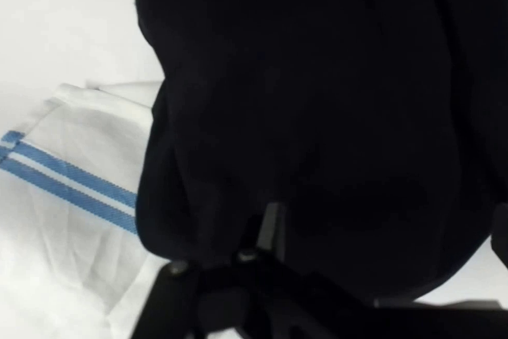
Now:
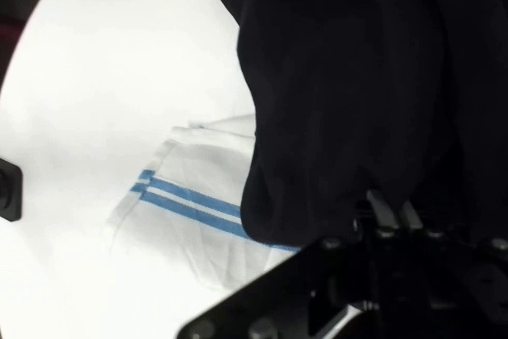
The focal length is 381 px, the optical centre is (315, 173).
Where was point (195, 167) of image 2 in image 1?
[78, 136]
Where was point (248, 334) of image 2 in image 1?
on the gripper
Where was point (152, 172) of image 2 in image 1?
[20, 135]
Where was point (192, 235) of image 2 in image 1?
[56, 218]
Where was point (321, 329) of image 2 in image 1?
on the gripper
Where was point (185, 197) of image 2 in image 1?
[57, 170]
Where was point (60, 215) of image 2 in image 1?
out of view
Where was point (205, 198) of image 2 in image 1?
[83, 175]
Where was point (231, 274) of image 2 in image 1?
[96, 271]
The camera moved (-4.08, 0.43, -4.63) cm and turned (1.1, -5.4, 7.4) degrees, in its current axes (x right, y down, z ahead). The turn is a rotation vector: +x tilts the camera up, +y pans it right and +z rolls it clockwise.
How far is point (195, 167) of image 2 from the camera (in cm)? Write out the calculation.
Same point in image 1: (78, 136)
Lens distortion: small
Without the rotation = (78, 136) rotated by (-1.1, 5.4, -7.4) degrees = (123, 172)
Shift in x = 123 - 195 = -72 px
Pixels from centre = 123 - 315 = -192 px
Depth = (focal length × move right - pixels from centre × move ahead) / shift = (381 × (-4.08) - (-192) × (-4.63)) / (-72) = (-1554.48 - 888.96) / (-72) = -2443.44 / (-72) = 33.9 cm
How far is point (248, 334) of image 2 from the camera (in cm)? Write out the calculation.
Same point in image 1: it moves with the camera, so can't triangulate
Depth ≈ 8.5 cm
